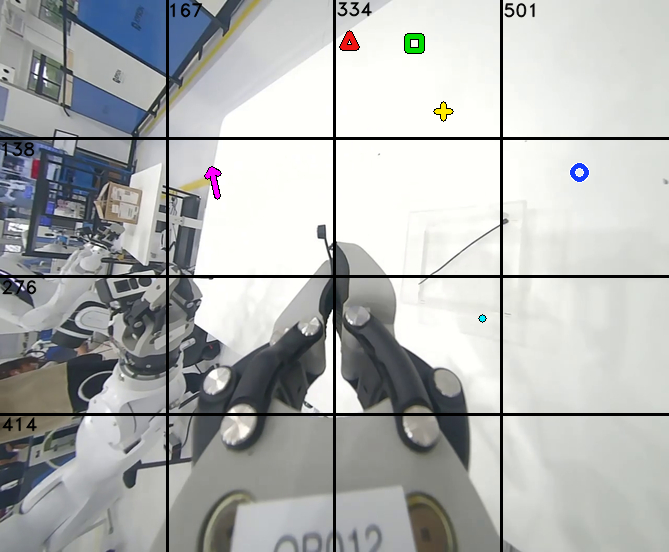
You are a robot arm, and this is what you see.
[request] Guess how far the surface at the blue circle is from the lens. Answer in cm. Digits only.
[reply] 19.3
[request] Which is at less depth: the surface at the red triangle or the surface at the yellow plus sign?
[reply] surface at the yellow plus sign
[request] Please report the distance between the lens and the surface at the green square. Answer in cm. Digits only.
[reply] 29.7
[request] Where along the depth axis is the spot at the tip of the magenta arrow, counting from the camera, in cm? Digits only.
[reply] 228.0
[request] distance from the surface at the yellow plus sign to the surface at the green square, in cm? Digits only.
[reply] 11.1
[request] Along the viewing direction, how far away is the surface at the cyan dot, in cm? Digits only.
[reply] 22.3
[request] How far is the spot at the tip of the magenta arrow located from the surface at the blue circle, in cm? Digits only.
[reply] 266.2
